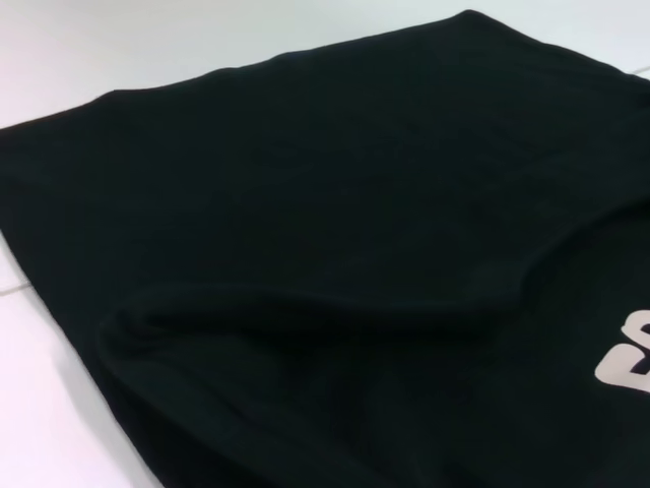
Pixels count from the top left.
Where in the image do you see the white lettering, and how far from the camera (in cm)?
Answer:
column 629, row 367, 29 cm
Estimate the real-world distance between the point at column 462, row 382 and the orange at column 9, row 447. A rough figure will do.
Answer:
No orange in view, so I can't say.
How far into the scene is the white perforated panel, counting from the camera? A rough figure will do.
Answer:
The camera can't see the white perforated panel from here.
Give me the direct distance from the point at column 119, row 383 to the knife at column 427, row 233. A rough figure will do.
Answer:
I don't see the knife anywhere in the frame.
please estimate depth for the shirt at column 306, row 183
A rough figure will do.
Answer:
41 cm
